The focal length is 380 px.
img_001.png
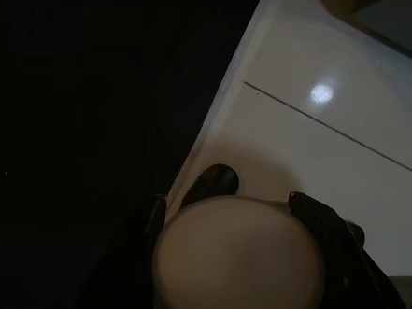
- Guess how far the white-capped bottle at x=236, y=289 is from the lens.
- About 71 millimeters.
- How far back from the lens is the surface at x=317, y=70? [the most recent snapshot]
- About 672 millimeters.
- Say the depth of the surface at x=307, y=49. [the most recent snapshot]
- About 668 millimeters.
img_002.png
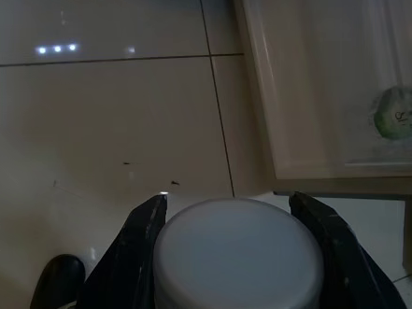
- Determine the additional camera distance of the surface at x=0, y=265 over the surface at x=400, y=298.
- About 521 millimeters.
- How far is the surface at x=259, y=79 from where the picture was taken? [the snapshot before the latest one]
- About 672 millimeters.
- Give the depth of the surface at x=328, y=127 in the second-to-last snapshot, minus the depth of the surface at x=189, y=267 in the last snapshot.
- 620 millimeters.
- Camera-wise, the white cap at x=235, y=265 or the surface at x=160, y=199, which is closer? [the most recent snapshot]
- The white cap at x=235, y=265.
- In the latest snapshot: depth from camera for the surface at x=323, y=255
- About 78 millimeters.
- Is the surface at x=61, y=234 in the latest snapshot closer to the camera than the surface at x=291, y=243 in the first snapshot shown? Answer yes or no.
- No.
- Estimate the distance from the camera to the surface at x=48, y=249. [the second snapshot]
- About 616 millimeters.
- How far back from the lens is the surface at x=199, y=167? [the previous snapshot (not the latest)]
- About 671 millimeters.
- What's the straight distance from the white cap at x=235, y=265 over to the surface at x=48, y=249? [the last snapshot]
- About 618 millimeters.
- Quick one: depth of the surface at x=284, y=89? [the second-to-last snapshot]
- About 677 millimeters.
